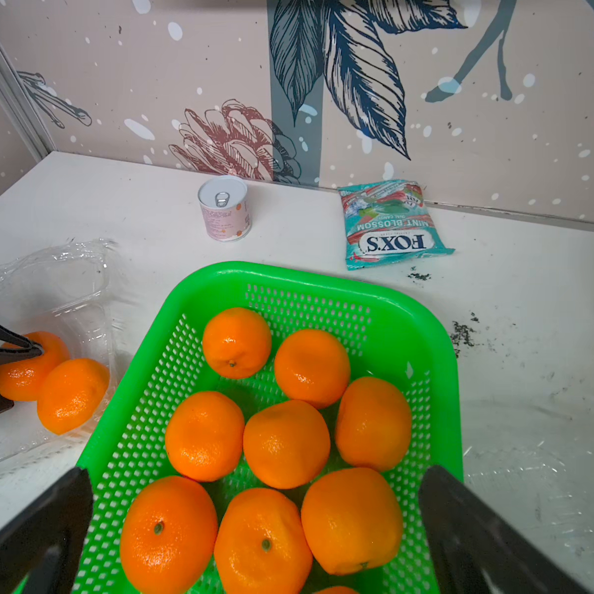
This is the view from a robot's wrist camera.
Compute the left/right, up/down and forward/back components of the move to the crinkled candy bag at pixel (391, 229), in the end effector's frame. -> right by 0.184m, down by 0.044m, forward by 0.386m
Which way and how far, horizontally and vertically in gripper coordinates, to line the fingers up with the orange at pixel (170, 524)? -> left by 0.066m, down by 0.171m
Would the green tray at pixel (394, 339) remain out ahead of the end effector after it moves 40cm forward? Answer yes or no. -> no
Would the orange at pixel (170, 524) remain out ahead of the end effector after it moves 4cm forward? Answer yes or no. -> yes
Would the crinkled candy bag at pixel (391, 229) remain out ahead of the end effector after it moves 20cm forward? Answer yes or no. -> yes
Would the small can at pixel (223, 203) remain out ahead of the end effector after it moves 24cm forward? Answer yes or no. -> yes
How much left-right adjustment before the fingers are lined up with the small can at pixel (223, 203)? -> left by 0.050m
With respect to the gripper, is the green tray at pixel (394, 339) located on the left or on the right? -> right
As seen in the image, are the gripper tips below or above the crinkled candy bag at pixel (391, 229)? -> below
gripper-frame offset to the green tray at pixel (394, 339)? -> right by 0.133m, down by 0.094m, forward by 0.210m
